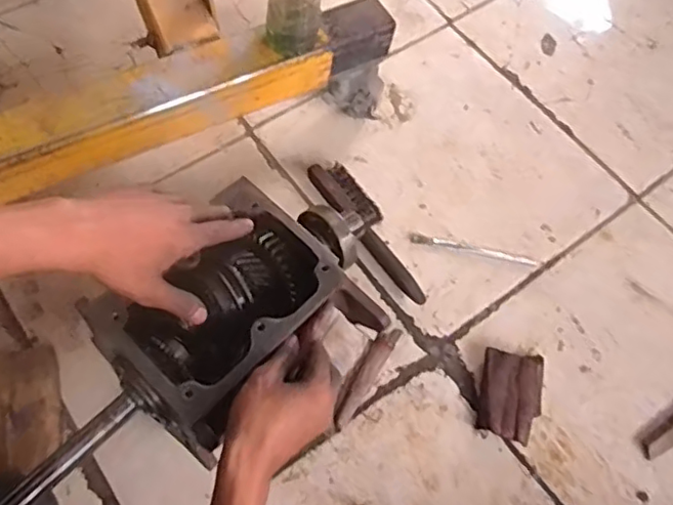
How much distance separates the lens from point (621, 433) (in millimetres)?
775

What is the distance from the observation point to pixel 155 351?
0.58 meters

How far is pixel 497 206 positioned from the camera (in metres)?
0.90

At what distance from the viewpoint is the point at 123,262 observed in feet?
1.40

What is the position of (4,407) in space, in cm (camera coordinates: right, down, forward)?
(-37.7, 17.6, 67.4)

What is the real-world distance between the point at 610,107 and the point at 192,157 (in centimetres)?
64.3

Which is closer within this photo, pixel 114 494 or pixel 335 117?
pixel 114 494

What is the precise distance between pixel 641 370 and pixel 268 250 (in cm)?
50.9

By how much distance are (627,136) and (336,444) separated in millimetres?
640

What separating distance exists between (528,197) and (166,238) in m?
0.60

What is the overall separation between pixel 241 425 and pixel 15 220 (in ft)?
0.73

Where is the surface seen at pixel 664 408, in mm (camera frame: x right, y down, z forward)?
(391, 187, 799)

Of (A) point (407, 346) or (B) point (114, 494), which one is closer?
(B) point (114, 494)

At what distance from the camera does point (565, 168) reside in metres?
0.94

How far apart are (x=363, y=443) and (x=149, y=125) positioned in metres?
0.44

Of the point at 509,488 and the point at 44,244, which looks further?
the point at 509,488

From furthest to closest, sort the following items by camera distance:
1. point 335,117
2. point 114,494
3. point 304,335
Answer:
point 335,117 > point 114,494 > point 304,335

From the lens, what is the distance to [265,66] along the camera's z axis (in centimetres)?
74.3

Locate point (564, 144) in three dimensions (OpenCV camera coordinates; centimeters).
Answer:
(33.4, -15.9, 95.9)

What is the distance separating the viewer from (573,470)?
2.474 feet

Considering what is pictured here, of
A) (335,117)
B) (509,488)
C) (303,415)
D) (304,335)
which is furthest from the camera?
(335,117)

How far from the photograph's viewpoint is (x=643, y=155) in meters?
0.97

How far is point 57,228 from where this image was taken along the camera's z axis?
1.281ft
